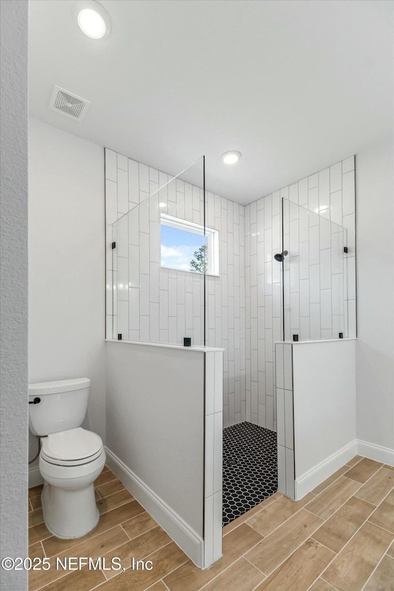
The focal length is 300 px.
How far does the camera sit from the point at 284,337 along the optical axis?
2.04 m

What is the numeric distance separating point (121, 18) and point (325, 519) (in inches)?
113

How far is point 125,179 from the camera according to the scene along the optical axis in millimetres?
2643

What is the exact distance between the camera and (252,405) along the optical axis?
3.36 meters

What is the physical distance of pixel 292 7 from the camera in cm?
144

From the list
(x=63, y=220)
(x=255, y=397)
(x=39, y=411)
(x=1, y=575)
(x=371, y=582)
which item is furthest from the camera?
(x=255, y=397)

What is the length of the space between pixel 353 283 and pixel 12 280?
2756 millimetres

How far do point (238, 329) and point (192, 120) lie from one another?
216cm

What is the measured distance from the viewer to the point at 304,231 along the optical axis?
240 centimetres

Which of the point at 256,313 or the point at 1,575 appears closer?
the point at 1,575

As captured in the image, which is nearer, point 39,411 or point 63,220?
point 39,411

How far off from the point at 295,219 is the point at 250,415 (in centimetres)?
223

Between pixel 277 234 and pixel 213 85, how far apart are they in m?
1.68

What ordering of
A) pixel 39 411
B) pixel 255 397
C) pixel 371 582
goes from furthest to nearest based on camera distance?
pixel 255 397 > pixel 39 411 > pixel 371 582

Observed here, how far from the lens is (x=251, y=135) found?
2.36 metres

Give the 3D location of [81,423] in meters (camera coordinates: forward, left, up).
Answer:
(2.25, 0.87, -0.97)

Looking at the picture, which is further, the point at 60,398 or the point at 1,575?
the point at 60,398

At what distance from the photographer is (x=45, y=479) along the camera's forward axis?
160 centimetres

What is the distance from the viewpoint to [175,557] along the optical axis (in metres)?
1.43

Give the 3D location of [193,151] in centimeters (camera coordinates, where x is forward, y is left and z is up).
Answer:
(257, 3, 124)

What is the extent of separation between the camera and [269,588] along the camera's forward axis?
127 cm

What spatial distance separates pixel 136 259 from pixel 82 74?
1.14 m

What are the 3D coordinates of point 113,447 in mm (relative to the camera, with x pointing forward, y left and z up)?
(2326, 651, -1189)
